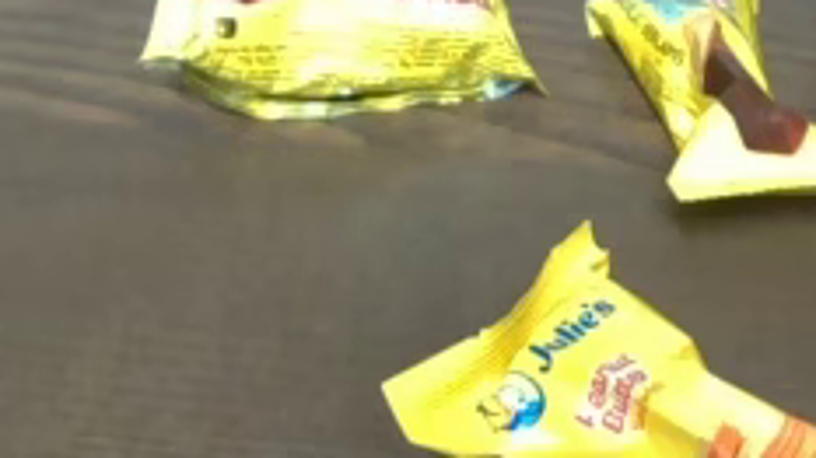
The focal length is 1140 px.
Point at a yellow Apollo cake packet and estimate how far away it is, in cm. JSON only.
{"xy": [306, 26], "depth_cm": 29.9}
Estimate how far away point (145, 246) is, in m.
0.283
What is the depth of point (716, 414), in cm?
21.7
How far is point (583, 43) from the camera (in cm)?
34.9
